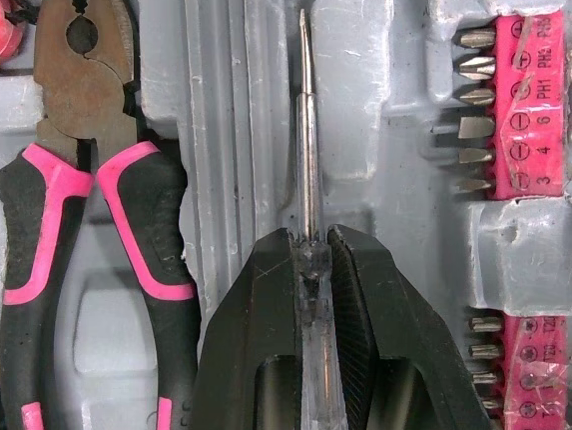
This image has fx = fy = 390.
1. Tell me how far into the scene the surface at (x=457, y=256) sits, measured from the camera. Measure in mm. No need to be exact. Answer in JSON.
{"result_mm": 111}
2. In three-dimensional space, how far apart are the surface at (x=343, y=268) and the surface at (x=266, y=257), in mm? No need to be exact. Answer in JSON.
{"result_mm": 17}
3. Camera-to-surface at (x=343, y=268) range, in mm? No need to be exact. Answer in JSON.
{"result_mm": 85}
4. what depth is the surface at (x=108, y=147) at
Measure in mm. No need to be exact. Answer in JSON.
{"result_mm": 103}
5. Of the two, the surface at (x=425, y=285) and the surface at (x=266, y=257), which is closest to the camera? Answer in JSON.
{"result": "surface at (x=266, y=257)"}
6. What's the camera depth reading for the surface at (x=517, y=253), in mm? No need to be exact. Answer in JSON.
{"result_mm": 103}
